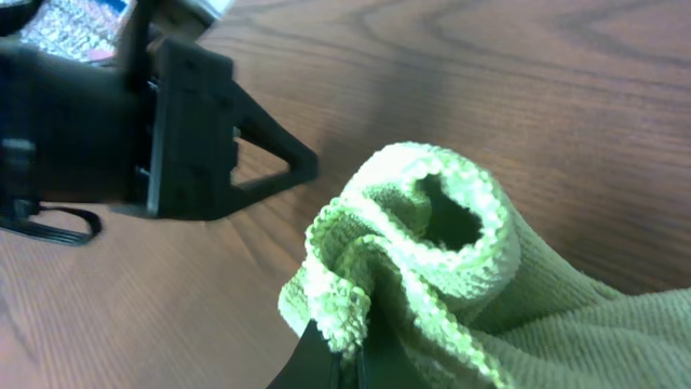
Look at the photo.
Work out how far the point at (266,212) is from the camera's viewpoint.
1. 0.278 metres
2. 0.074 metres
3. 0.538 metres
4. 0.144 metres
1.
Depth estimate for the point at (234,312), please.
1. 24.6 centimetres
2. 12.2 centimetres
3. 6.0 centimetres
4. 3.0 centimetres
1.
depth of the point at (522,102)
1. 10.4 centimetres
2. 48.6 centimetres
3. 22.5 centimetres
3.
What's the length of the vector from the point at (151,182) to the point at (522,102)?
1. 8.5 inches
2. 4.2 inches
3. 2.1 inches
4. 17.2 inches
1.
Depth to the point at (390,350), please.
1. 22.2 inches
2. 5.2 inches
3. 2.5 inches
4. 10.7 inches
3.
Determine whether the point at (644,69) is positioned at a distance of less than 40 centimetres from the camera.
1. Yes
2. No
1.
